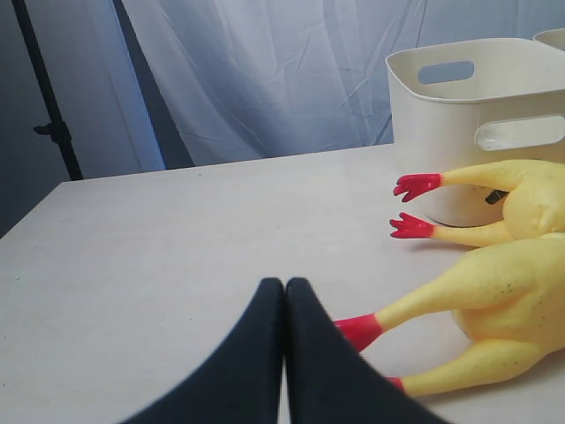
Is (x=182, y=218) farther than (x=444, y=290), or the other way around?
(x=182, y=218)

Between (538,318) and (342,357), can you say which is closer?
(342,357)

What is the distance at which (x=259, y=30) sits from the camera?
2.567 ft

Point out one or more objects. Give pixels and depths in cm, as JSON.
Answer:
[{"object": "dark stand", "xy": [48, 106], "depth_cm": 77.6}]

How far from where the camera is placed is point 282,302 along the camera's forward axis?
100 millimetres

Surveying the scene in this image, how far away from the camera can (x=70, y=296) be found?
457 millimetres

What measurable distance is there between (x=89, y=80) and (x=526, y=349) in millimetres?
1000

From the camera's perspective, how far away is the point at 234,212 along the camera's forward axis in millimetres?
561

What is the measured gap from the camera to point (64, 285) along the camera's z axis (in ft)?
1.556

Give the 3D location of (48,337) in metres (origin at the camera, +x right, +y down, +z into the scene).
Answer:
(-0.215, 0.135, 0.406)

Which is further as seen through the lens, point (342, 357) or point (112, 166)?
point (112, 166)

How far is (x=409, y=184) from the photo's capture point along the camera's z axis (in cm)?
41.1

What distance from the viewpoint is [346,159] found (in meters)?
0.654

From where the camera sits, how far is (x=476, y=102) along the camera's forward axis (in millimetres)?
381

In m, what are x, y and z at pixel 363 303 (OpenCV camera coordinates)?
(0.073, 0.098, 0.386)

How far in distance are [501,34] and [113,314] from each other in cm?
71.9

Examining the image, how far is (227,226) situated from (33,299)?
21.8cm

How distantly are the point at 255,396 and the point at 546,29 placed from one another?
843mm
